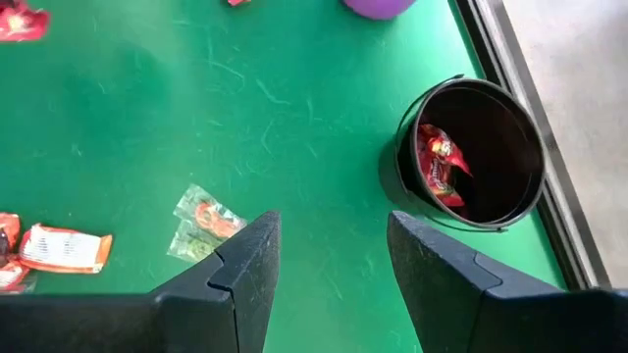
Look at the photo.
* **the black cup physical width:** 6.0 inches
* **lens-to-black cup distance:** 15.3 inches
